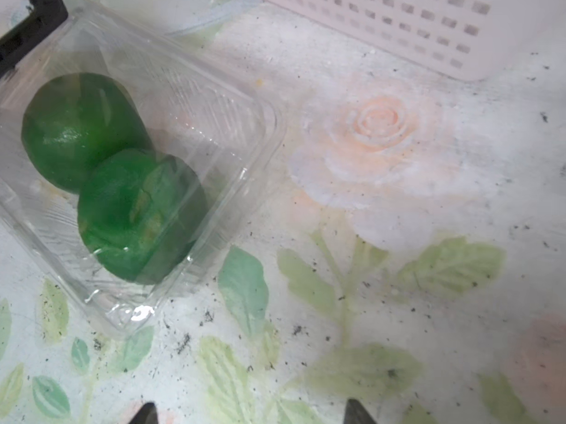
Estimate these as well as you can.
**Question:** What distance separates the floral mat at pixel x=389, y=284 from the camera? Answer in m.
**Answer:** 0.178 metres

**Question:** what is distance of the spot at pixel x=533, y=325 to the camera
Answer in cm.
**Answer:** 16.6 centimetres

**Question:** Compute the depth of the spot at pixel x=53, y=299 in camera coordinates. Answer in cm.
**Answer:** 20.0 centimetres

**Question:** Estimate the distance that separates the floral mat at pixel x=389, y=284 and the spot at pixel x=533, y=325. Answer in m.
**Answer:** 0.068 metres

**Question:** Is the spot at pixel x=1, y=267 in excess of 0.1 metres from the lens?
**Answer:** yes

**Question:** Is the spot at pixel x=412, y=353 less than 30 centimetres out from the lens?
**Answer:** yes

